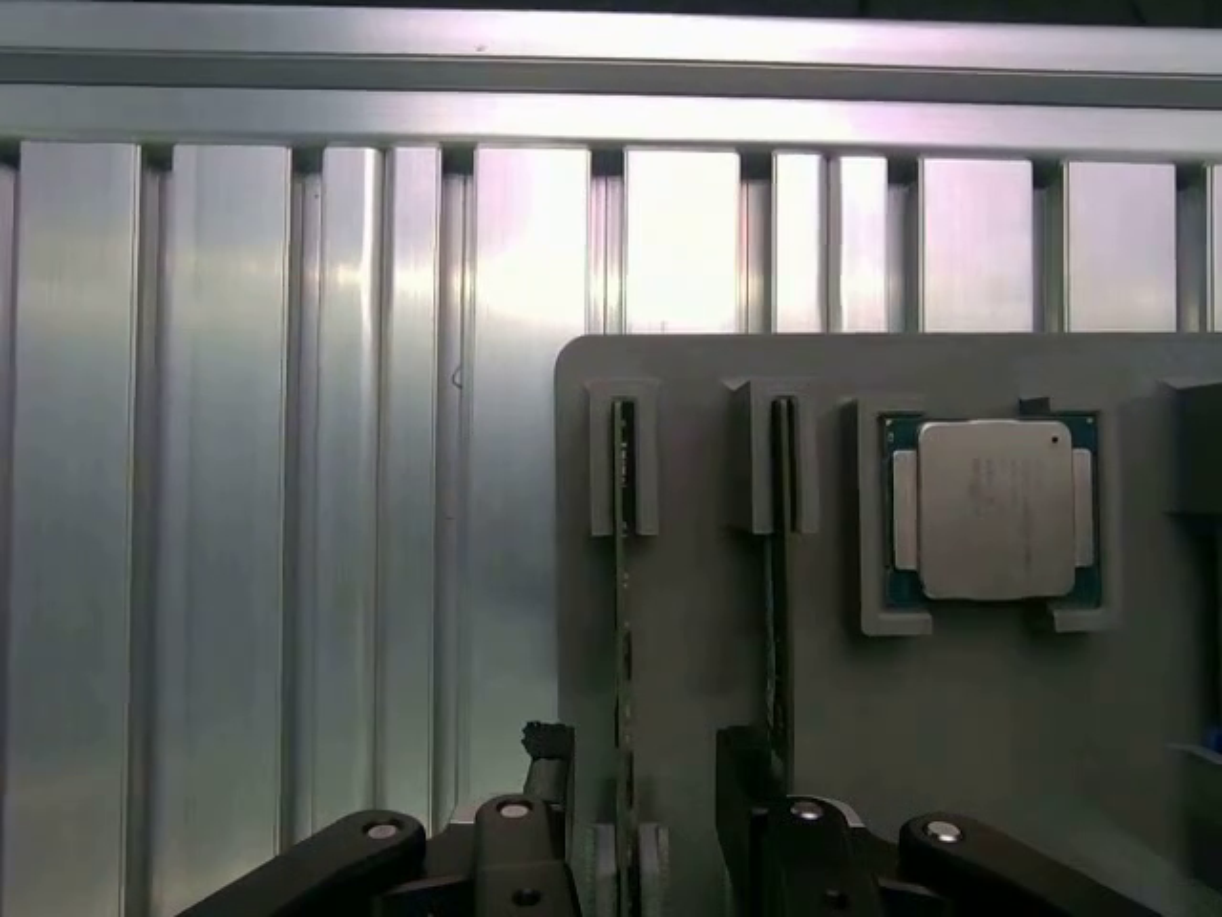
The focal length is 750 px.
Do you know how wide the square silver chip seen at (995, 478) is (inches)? About 1.5in
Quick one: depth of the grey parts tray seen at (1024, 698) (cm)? About 19.1cm
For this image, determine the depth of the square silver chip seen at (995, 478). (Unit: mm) About 178mm
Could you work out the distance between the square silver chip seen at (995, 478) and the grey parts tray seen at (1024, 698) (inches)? About 2.3in
